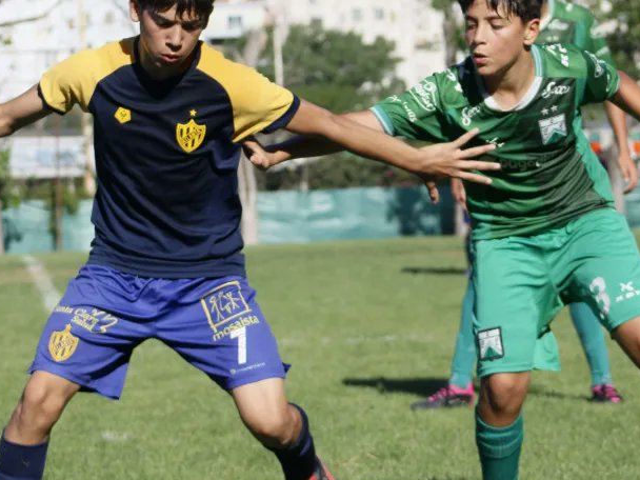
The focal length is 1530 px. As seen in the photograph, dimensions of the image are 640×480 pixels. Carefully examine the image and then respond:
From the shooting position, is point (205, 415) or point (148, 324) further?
point (205, 415)

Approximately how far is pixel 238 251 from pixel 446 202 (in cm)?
4383

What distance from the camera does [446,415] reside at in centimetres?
837

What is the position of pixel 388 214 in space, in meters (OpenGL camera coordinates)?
(2.18, 0.82, -48.72)

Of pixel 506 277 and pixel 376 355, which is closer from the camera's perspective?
pixel 506 277

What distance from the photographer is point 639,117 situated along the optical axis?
5.74 meters

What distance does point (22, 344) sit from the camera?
12776 millimetres

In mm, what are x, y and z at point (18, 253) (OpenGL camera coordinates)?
(-8399, -365, -42394)

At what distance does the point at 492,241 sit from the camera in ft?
18.0

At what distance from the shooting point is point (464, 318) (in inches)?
329

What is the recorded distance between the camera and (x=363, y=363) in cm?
1101

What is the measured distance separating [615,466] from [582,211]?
161cm

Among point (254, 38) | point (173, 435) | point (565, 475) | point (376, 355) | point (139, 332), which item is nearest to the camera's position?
point (139, 332)

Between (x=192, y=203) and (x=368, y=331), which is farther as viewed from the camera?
(x=368, y=331)

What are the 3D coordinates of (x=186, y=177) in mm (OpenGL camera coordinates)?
(-423, 199, -4857)

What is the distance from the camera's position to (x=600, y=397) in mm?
8753

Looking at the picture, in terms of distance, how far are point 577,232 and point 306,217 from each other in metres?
42.5

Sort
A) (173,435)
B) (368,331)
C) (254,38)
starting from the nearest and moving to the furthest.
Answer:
(173,435) → (368,331) → (254,38)

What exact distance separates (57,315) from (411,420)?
372 cm

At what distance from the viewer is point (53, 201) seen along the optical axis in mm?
43822

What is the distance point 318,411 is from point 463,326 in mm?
971

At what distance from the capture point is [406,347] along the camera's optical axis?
1206 cm

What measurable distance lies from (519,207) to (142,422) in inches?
138
